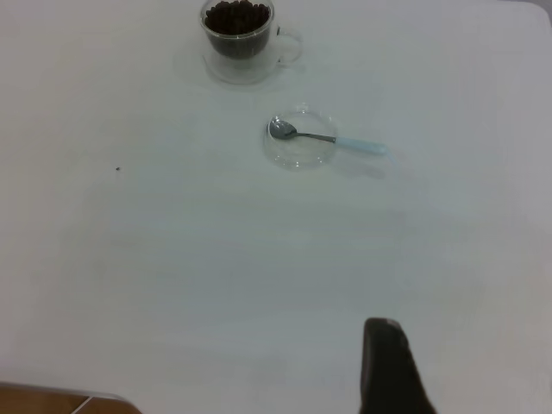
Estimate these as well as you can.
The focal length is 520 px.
Along the camera's viewing axis, the spoon at pixel 332,138 is 596 mm out.
Between the lid at pixel 297,154 and pixel 431,352, the nearer to the camera turns out to be pixel 431,352.
The camera sees pixel 534,272 at a depth of 503 mm.
The Euclidean distance from the spoon at pixel 332,138 to the lid at pixel 297,154 measures 45 mm.
The distance between the lens and pixel 508,260 is 511 mm.
Weighing pixel 442,44 against pixel 431,295 for camera distance, the nearer is pixel 431,295.
Between pixel 431,352 and pixel 508,260, the distance is 125 mm.
